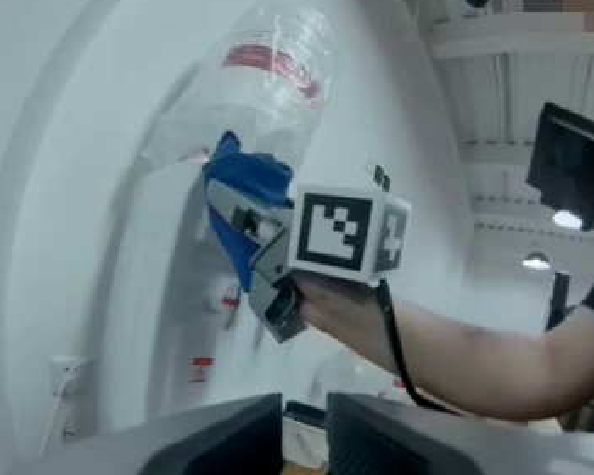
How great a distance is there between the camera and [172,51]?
52.2 centimetres

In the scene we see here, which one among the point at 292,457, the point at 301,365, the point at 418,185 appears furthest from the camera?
the point at 418,185

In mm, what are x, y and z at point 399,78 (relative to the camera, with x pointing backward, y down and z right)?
(-1439, -999, 631)

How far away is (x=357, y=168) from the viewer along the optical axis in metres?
1.160

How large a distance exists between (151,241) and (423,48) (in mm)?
2240

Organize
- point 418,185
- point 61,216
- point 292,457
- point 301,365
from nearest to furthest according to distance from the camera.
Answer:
point 61,216, point 292,457, point 301,365, point 418,185

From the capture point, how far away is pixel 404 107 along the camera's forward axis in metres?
1.524

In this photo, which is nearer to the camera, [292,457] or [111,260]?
[111,260]

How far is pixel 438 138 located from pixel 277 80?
7.270ft

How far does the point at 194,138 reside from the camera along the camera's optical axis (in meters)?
0.414

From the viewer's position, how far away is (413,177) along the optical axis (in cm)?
171.0

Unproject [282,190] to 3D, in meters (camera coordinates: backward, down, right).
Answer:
(-0.258, -0.047, -0.014)

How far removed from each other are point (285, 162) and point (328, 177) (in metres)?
0.562

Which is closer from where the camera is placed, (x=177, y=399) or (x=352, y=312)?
(x=352, y=312)

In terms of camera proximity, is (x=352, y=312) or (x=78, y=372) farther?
(x=78, y=372)

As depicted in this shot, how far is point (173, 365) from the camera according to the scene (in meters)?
0.309

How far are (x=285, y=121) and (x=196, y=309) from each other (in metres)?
0.349

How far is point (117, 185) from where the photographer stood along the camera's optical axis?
0.476 metres

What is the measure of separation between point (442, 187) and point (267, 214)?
8.486 ft

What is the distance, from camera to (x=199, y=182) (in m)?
0.300

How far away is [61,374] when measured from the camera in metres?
0.380

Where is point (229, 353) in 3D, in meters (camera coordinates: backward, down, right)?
(-0.382, 0.189, -0.110)

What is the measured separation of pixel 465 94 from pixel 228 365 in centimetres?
297.7
